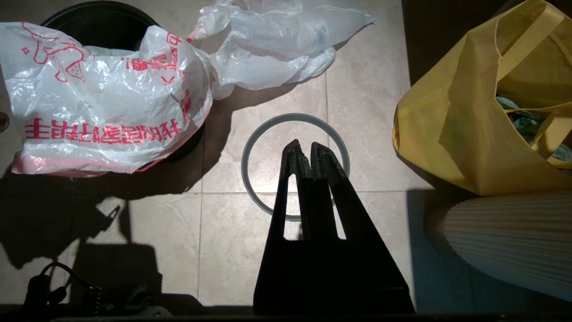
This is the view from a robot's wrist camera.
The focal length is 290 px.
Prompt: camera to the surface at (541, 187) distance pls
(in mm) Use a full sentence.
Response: The distance from the camera to the surface at (541, 187) comes out to 388 mm.

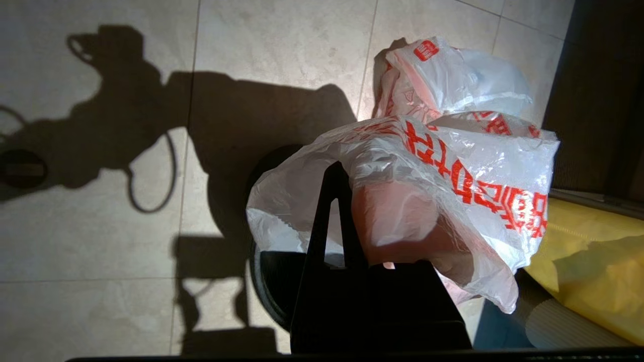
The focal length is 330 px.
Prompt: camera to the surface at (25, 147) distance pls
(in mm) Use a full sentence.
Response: The distance from the camera to the surface at (25, 147) comes out to 483 mm.

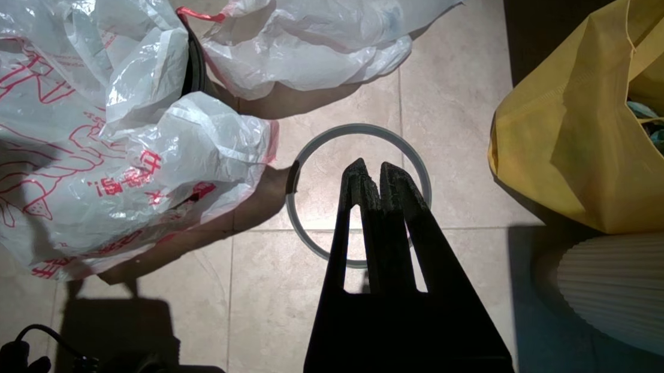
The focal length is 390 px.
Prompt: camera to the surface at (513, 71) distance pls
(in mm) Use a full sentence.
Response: The distance from the camera to the surface at (513, 71) comes out to 663 mm.

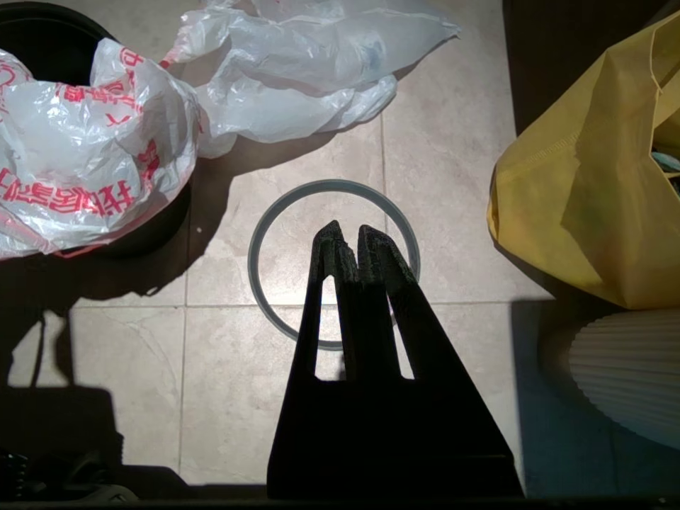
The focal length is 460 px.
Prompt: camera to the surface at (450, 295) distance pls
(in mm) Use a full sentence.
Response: The distance from the camera to the surface at (450, 295) comes out to 633 mm.

